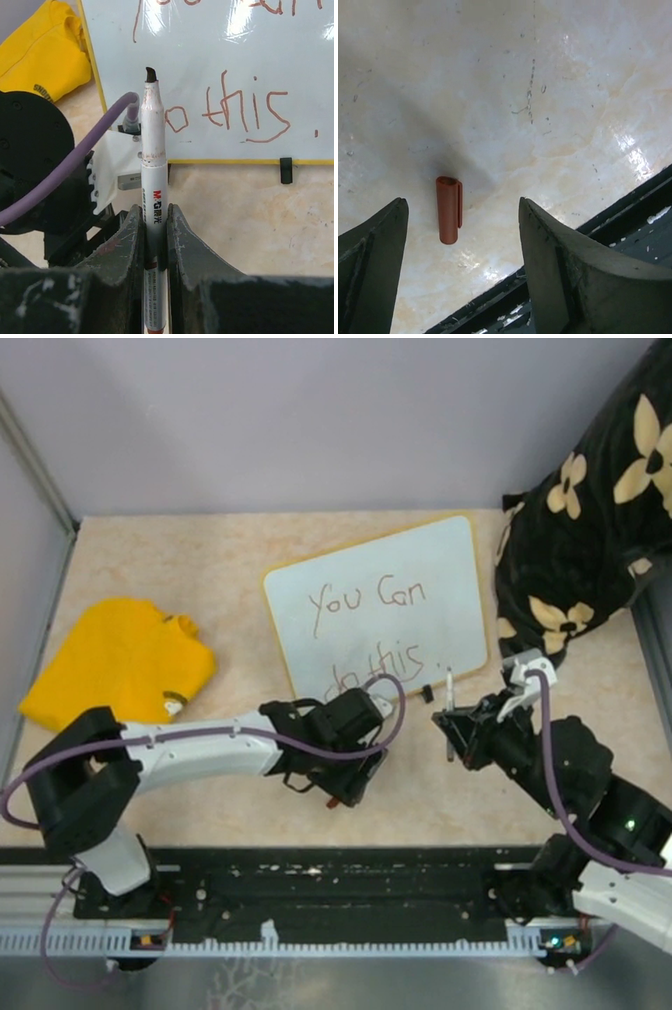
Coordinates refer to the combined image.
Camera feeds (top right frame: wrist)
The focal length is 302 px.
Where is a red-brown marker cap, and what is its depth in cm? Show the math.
Position in the image: (449, 218)
Edges: (437, 210), (463, 209)
Apparent size = √((463 − 437)² + (210 − 209)²) = 26 px
Real size ≈ 1.5 cm
Distance from the camera = focal length × real size ÷ apparent size = 302 × 1.5 ÷ 26 = 17.4 cm
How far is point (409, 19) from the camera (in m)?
0.129
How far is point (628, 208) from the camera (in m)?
0.197
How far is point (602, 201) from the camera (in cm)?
18.9
